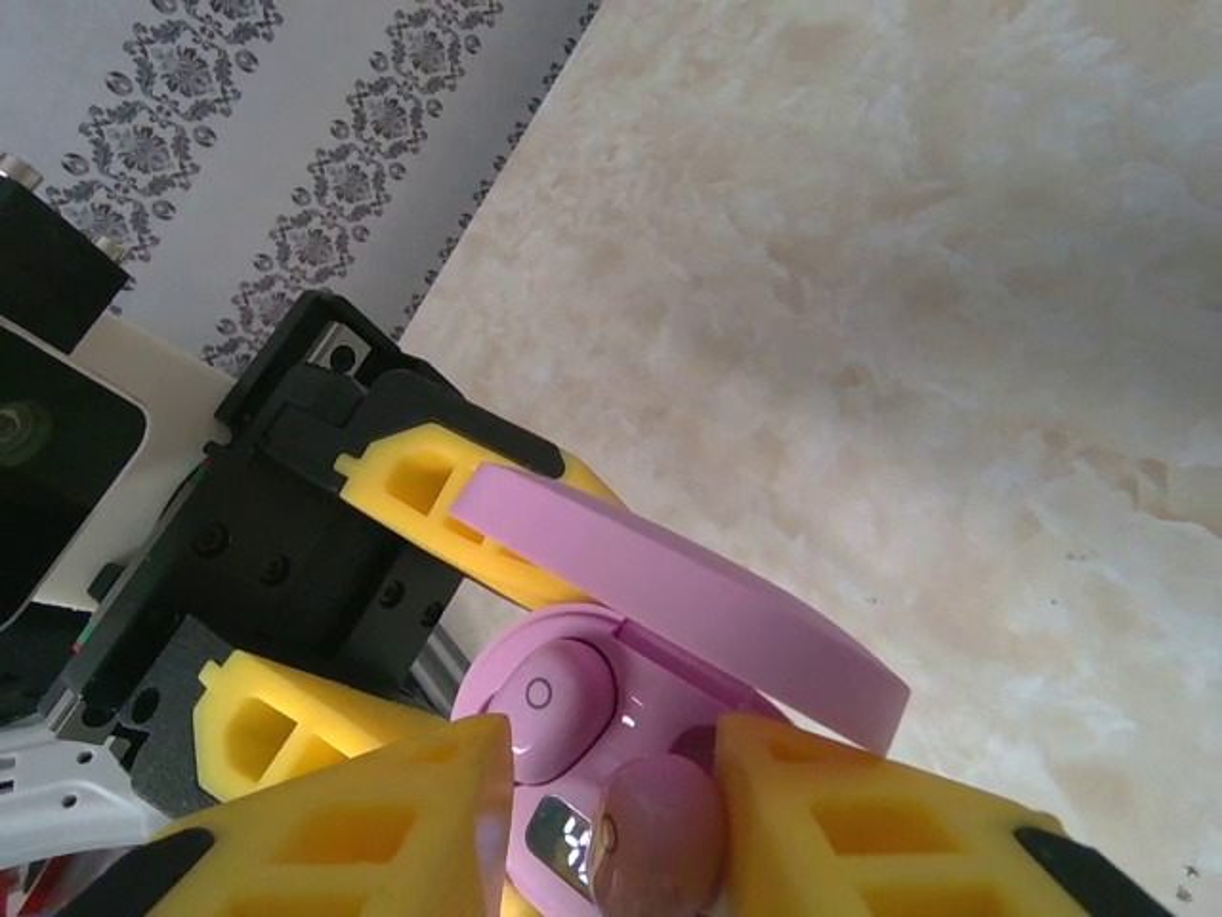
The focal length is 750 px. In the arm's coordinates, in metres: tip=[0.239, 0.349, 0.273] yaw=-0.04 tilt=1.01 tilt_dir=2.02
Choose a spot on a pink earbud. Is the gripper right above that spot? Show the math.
Pink earbud: at (659, 826)
Spot straight below the gripper: (656, 752)
Error right in the picture ≈ 0.010 m
Error up in the picture ≈ -0.008 m
Picture right, in the arm's axes = (cos(yaw), sin(yaw)) = (cos(-0.04), sin(-0.04)) = (0.999, -0.040)
Picture up, in the arm's axes = (-sin(yaw), cos(yaw)) = (0.040, 0.999)
Move = error right · picture right + error up · picture up = 0.010 · (0.999, -0.040) + (-0.008) · (0.040, 0.999) = (0.010, -0.008) m
Target = tip + move = (0.239, 0.349) + (0.010, -0.008) = (0.249, 0.341) m
Length of the move = √(0.010² + (-0.008)²) = 0.013 m
Lined up (within 0.02 m)? 0.013 < 0.02, so yes
